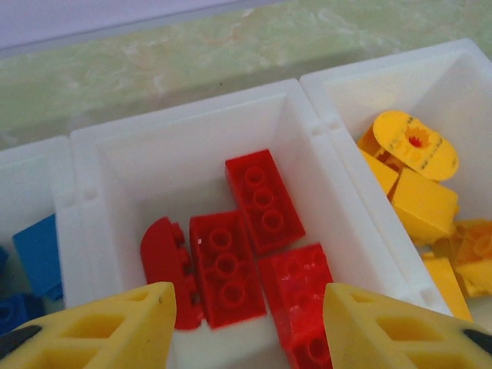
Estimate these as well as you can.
1. If this photo were rotated 180 degrees, which would then sit nearer the bottom edge, the yellow lego cube at [424, 205] or the yellow brick at [440, 268]? Format: JSON
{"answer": "the yellow lego cube"}
2. Should the operator aim the camera further left or right to frame the yellow brick at [440, 268] in the middle? Format: JSON
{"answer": "right"}
3. Which way would a fan aimed from the red lego at [272, 222] at the yellow lego cube at [424, 205] push the air, right or left as seen by the camera? Format: JSON
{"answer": "right"}
4. Suppose the image is a map with north at the bottom. Is the yellow brick at [440, 268] north of the yellow lego cube at [424, 205]? Format: JSON
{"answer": "yes"}
5. If the camera image were flipped horizontally, on which side of the red lego at [272, 222] would the yellow brick at [440, 268] appear, left or right? Format: JSON
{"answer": "left"}
